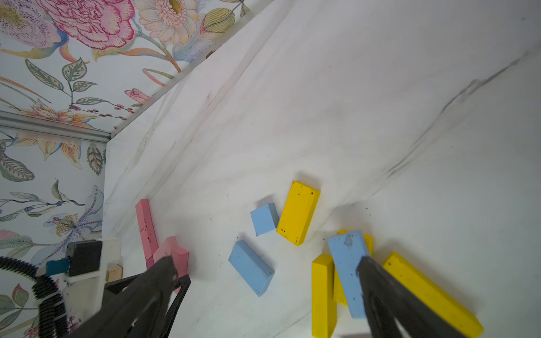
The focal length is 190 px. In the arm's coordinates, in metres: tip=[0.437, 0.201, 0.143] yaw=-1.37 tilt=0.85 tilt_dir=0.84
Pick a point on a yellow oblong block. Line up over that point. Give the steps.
Yellow oblong block: pixel (324, 305)
Going straight down, the gripper lands at: (334, 234)
Error right in the picture ≈ -0.005 m
Error up in the picture ≈ -0.054 m
Picture right, in the arm's axes = (cos(yaw), sin(yaw)) = (cos(-1.37), sin(-1.37)) = (0.199, -0.980)
Picture up, in the arm's axes = (-sin(yaw), cos(yaw)) = (0.980, 0.199)
Move = error right · picture right + error up · picture up = -0.005 · (0.199, -0.980) + (-0.054) · (0.980, 0.199) = (-0.054, -0.006) m
New position = tip + move = (0.437, 0.201) + (-0.054, -0.006) = (0.383, 0.195) m
Distance to move = √((-0.054)² + (-0.006)²) = 0.054 m
Already lined up (within 0.02 m)? 0.054 ≥ 0.02, so no
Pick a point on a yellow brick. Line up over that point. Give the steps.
Yellow brick: pixel (303, 196)
Going straight down, the gripper lands at: (334, 234)
Error right in the picture ≈ -0.026 m
Error up in the picture ≈ 0.037 m
Picture right, in the arm's axes = (cos(yaw), sin(yaw)) = (cos(-1.37), sin(-1.37)) = (0.199, -0.980)
Picture up, in the arm's axes = (-sin(yaw), cos(yaw)) = (0.980, 0.199)
Move = error right · picture right + error up · picture up = -0.026 · (0.199, -0.980) + 0.037 · (0.980, 0.199) = (0.031, 0.033) m
New position = tip + move = (0.437, 0.201) + (0.031, 0.033) = (0.468, 0.234) m
Distance to move = √(0.031² + 0.033²) = 0.045 m
Already lined up (within 0.02 m)? 0.045 ≥ 0.02, so no
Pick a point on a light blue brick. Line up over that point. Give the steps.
Light blue brick: pixel (248, 264)
Going straight down, the gripper lands at: (334, 234)
Error right in the picture ≈ -0.103 m
Error up in the picture ≈ -0.042 m
Picture right, in the arm's axes = (cos(yaw), sin(yaw)) = (cos(-1.37), sin(-1.37)) = (0.199, -0.980)
Picture up, in the arm's axes = (-sin(yaw), cos(yaw)) = (0.980, 0.199)
Move = error right · picture right + error up · picture up = -0.103 · (0.199, -0.980) + (-0.042) · (0.980, 0.199) = (-0.062, 0.093) m
New position = tip + move = (0.437, 0.201) + (-0.062, 0.093) = (0.375, 0.294) m
Distance to move = √((-0.062)² + 0.093²) = 0.112 m
Already lined up (within 0.02 m)? 0.112 ≥ 0.02, so no
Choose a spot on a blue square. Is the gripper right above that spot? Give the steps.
Blue square: pixel (265, 218)
Going straight down, the gripper lands at: (334, 234)
Error right in the picture ≈ -0.077 m
Error up in the picture ≈ 0.012 m
Picture right, in the arm's axes = (cos(yaw), sin(yaw)) = (cos(-1.37), sin(-1.37)) = (0.199, -0.980)
Picture up, in the arm's axes = (-sin(yaw), cos(yaw)) = (0.980, 0.199)
Move = error right · picture right + error up · picture up = -0.077 · (0.199, -0.980) + 0.012 · (0.980, 0.199) = (-0.004, 0.078) m
New position = tip + move = (0.437, 0.201) + (-0.004, 0.078) = (0.433, 0.279) m
Distance to move = √((-0.004)² + 0.078²) = 0.078 m
Lined up (within 0.02 m)? 0.078 ≥ 0.02, so no
